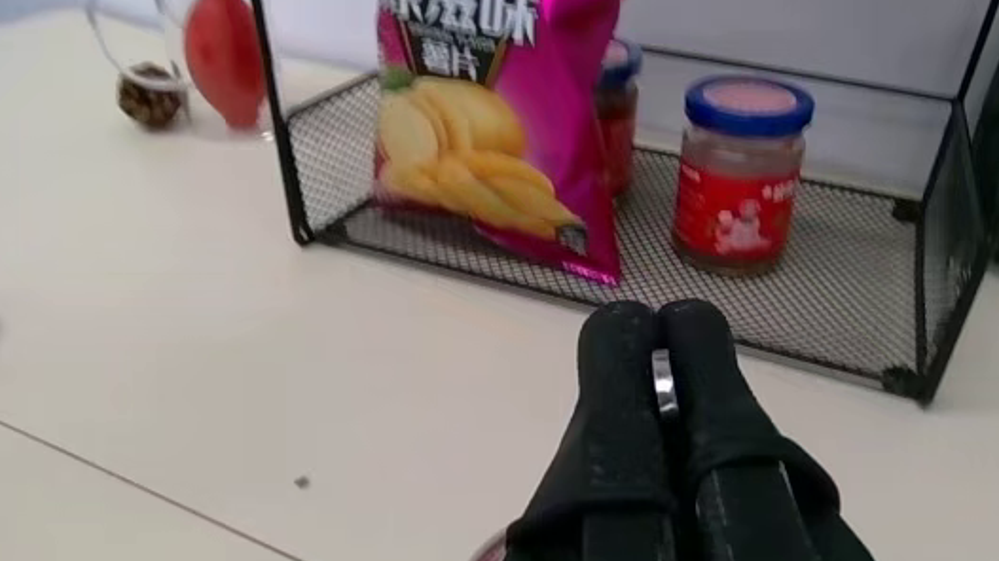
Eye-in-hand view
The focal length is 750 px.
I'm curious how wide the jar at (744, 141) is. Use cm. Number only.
5.5
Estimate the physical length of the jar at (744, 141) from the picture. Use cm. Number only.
9.6
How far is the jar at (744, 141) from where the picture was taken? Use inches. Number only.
13.3
